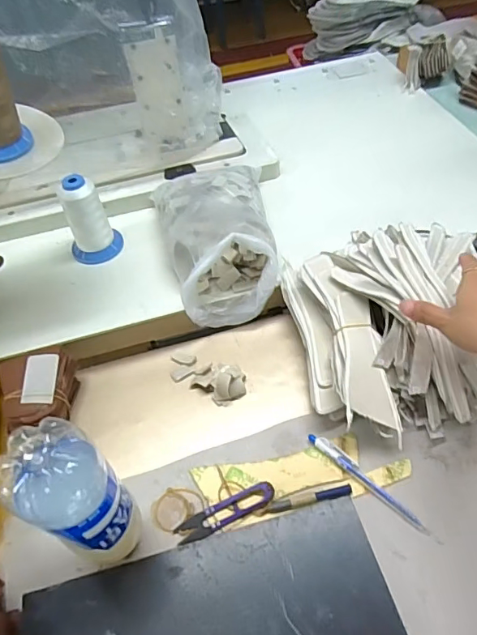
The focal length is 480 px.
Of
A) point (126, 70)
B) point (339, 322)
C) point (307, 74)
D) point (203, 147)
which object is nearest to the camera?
point (339, 322)

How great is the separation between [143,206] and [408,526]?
0.526 metres

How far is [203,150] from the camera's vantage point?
2.483 feet

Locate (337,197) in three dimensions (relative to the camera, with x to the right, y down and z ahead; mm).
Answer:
(147, -178, 703)

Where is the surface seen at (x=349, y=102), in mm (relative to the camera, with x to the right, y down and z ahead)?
(199, -388, 859)

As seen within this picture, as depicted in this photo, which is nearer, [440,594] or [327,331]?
[440,594]

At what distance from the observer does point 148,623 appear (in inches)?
15.48

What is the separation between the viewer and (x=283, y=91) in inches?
35.31

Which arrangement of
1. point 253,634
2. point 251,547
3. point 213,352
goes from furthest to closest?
point 213,352 → point 251,547 → point 253,634

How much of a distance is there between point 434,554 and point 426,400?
0.460 feet

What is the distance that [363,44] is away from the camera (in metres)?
1.265

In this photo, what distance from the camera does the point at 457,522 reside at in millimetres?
442

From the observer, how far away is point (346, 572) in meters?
0.404

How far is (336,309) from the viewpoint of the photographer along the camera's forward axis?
528 millimetres

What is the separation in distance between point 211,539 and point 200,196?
15.23 inches

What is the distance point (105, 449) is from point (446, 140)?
650mm

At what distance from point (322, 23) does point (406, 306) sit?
1.067m

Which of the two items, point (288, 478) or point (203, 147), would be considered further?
point (203, 147)

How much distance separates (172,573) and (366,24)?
132.3 centimetres

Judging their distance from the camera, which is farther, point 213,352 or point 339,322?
point 213,352

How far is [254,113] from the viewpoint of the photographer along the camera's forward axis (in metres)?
0.858

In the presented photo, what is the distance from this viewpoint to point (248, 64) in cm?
242.4

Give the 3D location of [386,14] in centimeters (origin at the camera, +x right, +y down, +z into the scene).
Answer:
(37.3, -76.3, 120.1)
